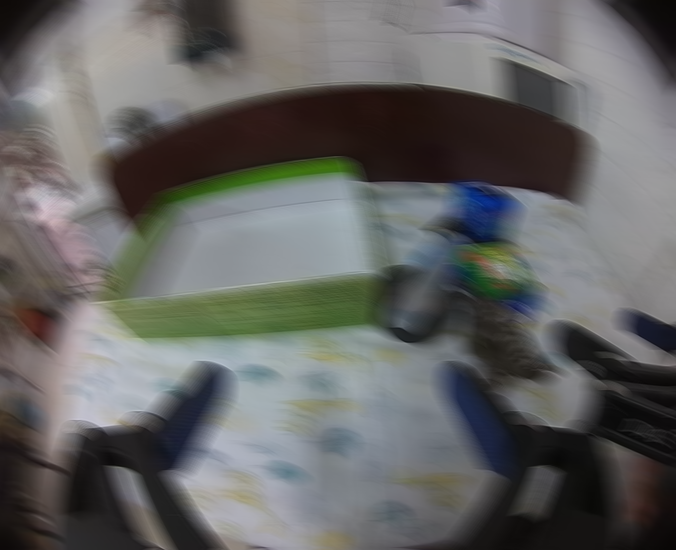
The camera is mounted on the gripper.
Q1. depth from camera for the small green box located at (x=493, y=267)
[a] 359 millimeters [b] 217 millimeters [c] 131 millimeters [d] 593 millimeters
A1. b

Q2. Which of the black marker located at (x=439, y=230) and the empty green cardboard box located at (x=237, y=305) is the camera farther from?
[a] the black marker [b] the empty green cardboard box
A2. a

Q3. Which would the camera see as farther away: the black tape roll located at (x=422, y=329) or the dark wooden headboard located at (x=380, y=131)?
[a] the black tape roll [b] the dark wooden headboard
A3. b

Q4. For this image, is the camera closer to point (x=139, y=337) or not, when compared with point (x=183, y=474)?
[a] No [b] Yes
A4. a

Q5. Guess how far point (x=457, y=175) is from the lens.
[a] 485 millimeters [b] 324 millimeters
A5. b

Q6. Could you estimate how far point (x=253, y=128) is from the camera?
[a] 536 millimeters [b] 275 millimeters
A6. b

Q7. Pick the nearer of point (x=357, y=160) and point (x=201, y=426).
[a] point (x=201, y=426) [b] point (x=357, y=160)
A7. a

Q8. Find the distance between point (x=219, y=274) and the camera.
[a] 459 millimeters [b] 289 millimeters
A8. b

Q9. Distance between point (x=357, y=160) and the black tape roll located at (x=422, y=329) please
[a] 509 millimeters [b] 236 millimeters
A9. b

